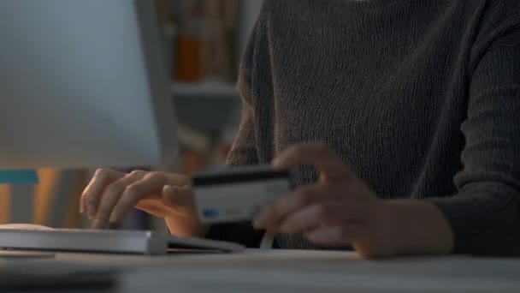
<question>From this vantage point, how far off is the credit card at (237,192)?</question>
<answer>1268 mm</answer>
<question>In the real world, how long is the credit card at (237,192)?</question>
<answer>84 mm</answer>
